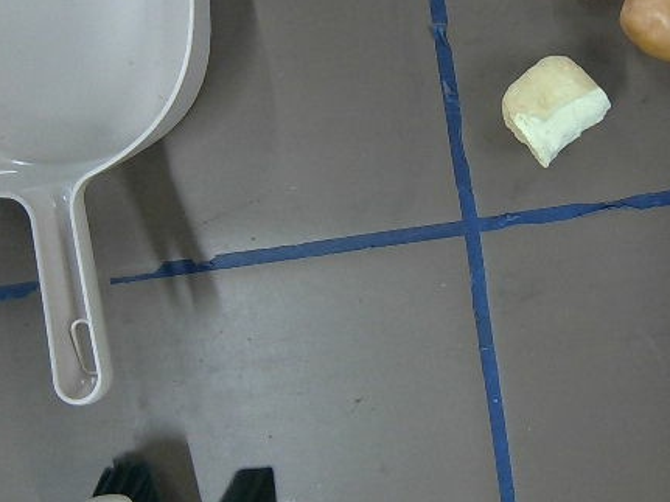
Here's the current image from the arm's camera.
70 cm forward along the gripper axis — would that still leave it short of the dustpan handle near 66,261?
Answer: no
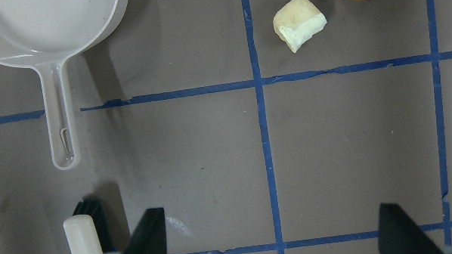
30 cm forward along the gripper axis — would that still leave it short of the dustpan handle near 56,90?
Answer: no
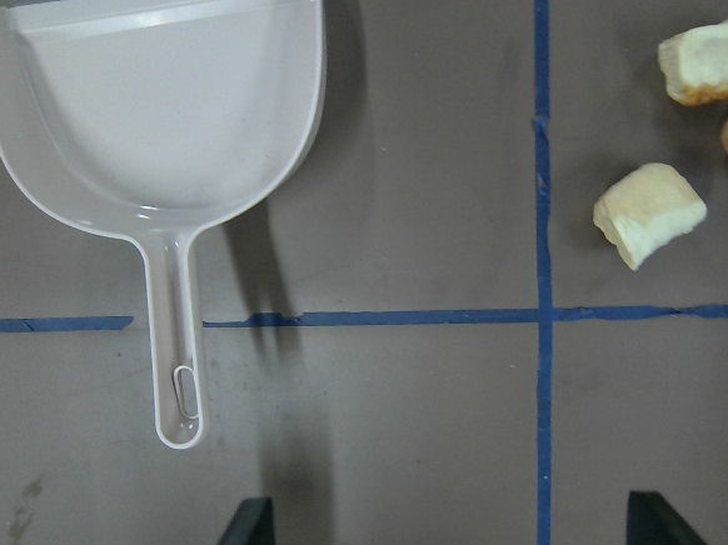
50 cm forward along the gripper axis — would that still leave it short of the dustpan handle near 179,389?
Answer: no
